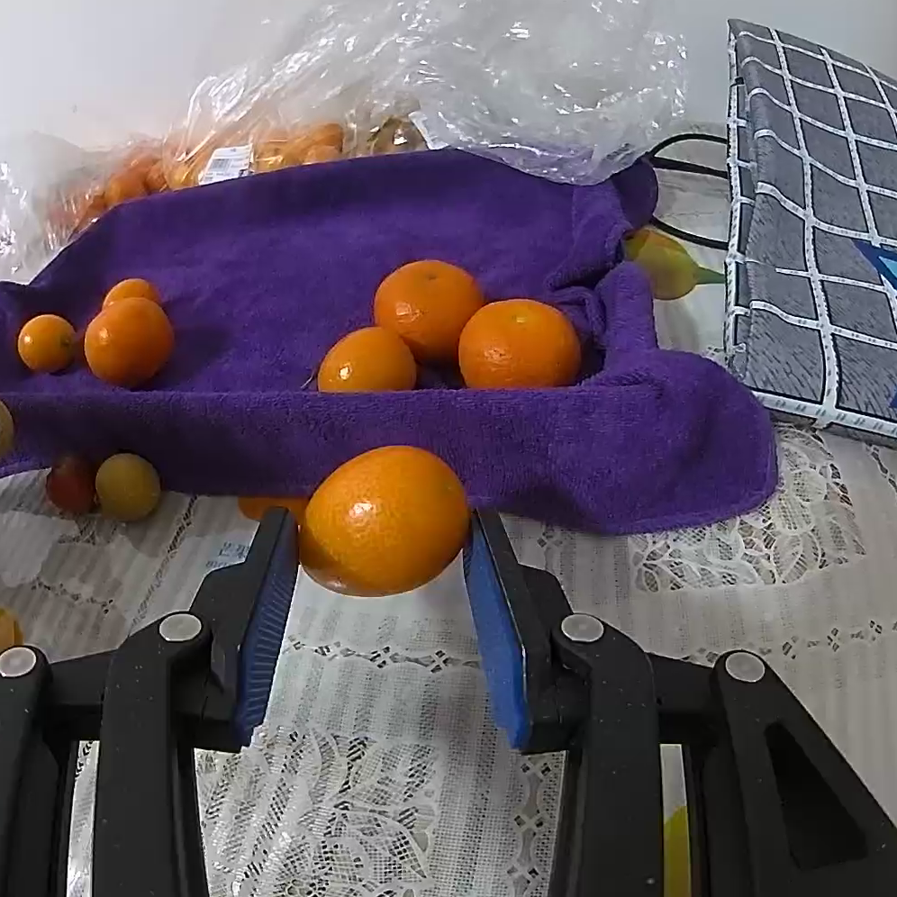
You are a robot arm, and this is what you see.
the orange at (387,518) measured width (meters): 0.03
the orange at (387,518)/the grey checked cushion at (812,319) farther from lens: grey checked cushion
